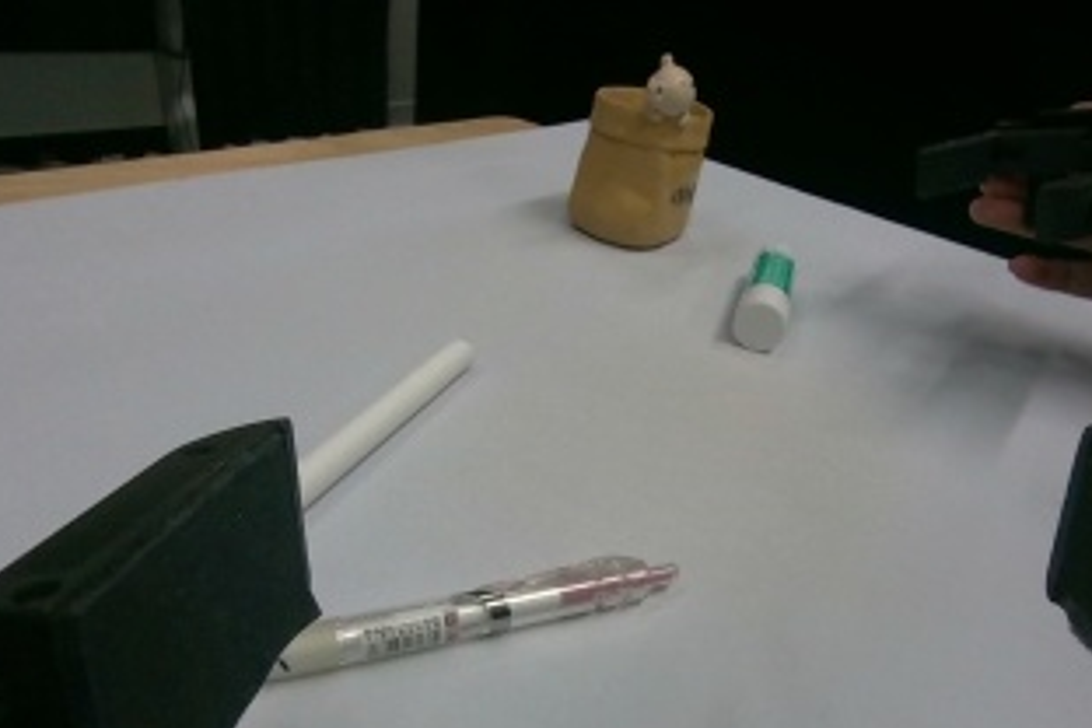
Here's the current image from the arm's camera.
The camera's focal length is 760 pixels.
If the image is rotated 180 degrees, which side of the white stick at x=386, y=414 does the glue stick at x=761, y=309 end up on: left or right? left
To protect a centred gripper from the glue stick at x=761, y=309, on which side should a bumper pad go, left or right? right
